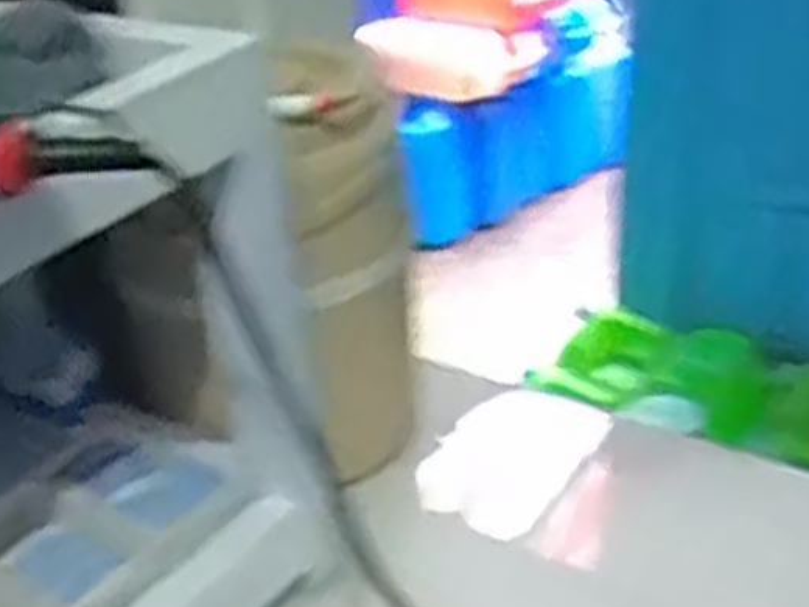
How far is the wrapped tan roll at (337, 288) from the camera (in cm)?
84.9
